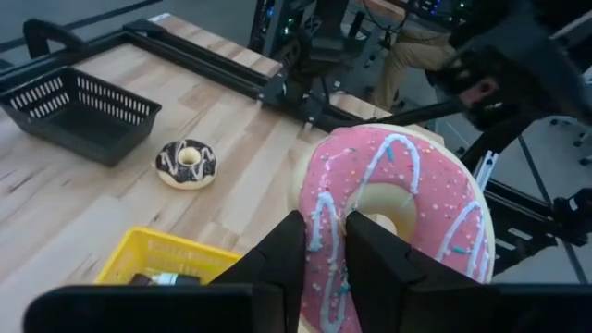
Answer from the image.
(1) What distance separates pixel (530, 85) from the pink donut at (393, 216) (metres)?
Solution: ~0.119 m
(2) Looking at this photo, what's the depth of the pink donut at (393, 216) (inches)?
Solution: ~4.2 in
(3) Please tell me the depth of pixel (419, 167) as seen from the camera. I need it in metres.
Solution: ~0.101 m
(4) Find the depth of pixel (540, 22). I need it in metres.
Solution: ~0.156 m
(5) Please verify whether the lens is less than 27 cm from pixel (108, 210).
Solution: No
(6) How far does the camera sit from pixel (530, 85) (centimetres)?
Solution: ~15.7 cm
